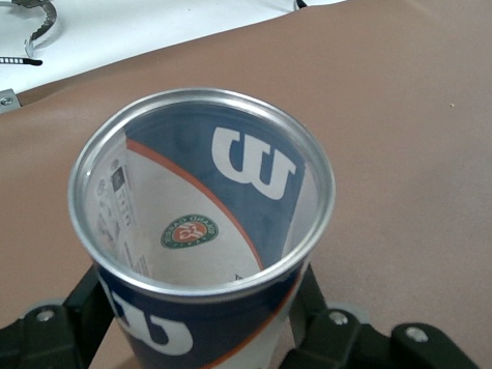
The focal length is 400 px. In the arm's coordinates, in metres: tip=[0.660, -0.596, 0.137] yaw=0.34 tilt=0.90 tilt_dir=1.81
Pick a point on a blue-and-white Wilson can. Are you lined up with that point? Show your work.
Blue-and-white Wilson can: pixel (202, 190)
Going straight down, the gripper lands: below the picture
Offset right in the picture ~ -0.004 m
Offset up in the picture ~ 0.028 m
Picture right, in the arm's axes = (cos(yaw), sin(yaw)) = (cos(0.34), sin(0.34)) = (0.943, 0.333)
Picture up, in the arm's axes = (-sin(yaw), cos(yaw)) = (-0.333, 0.943)
Move = offset right * picture right + offset up * picture up = -0.004 * (0.943, 0.333) + 0.028 * (-0.333, 0.943) = (-0.013, 0.025) m
Goal = tip + move = (0.660, -0.596) + (-0.013, 0.025) = (0.647, -0.571) m
Distance to move = sqrt((-0.013)**2 + 0.025**2) = 0.028 m
Lined up (within 0.02 m)? 0.028 >= 0.02, so no
